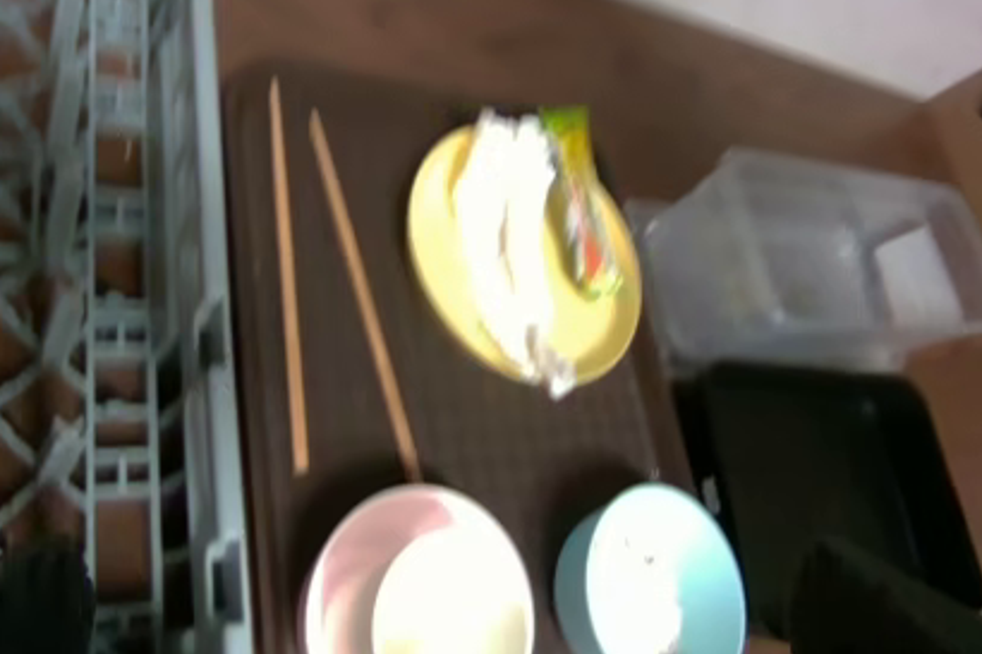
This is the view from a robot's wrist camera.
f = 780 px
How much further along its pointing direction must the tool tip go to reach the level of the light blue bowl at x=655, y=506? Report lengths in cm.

30.3 centimeters from the fingertips.

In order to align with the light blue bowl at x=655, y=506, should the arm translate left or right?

Right, no doubt.

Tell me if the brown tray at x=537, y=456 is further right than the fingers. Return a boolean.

True

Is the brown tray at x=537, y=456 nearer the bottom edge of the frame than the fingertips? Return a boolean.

False.

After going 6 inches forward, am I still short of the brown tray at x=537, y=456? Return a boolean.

True

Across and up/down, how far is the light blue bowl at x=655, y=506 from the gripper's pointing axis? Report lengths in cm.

Shift 13.9 centimeters right and 24.7 centimeters down.

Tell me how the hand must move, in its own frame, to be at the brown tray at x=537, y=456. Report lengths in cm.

Move the gripper 6.8 centimeters right, 22.6 centimeters down and 32.5 centimeters forward.

